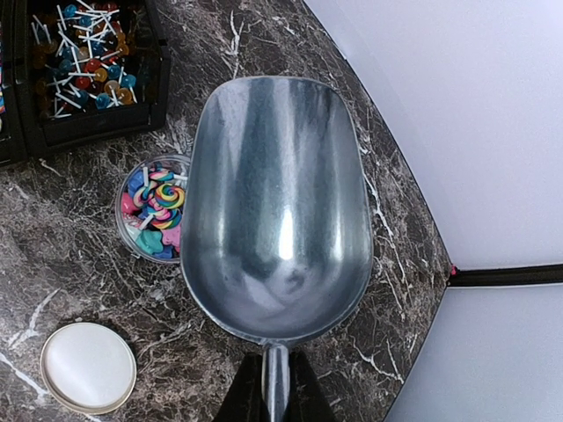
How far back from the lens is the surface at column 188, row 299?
26.8 cm.

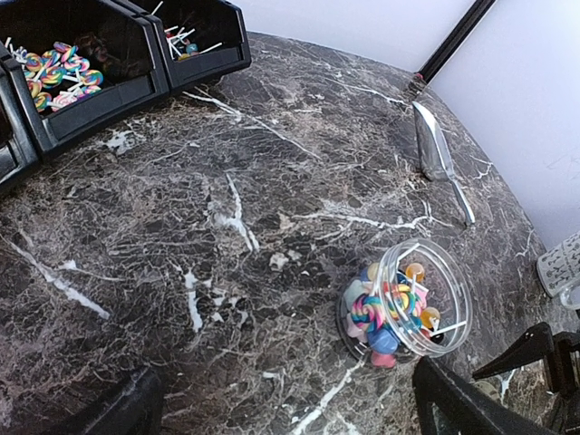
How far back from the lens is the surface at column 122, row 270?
17.4 cm.

